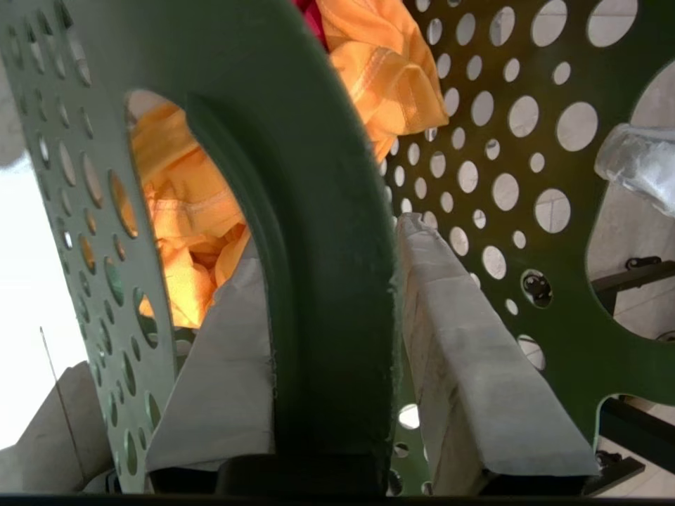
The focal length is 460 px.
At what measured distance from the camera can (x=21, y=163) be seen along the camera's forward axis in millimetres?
474

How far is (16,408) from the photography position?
0.51m

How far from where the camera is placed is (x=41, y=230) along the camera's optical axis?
49.8cm

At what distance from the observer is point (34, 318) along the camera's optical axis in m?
0.51

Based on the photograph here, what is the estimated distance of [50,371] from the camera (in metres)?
0.53

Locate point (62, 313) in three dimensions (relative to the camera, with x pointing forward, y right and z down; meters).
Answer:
(0.523, -0.332, 0.072)

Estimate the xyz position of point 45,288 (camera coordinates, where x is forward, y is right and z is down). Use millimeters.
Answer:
(509, -344, 41)

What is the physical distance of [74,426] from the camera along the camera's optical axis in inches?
21.69

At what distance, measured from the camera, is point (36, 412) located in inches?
20.60

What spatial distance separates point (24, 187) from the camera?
0.48 m

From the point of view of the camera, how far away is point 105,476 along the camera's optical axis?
0.56 metres
